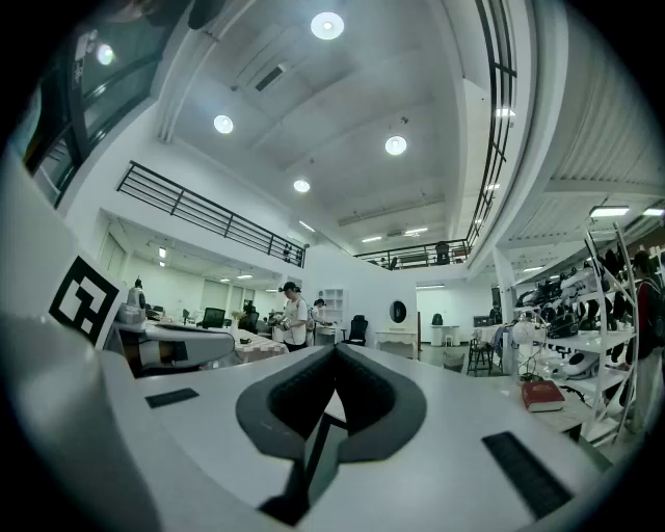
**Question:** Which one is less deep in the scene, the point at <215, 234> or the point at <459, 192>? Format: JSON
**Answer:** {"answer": "point at <215, 234>"}

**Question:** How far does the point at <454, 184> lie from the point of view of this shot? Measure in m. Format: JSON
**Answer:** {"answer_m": 4.14}

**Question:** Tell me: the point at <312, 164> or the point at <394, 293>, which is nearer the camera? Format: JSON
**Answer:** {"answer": "point at <394, 293>"}

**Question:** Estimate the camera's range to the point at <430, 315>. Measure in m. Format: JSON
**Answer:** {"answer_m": 5.26}

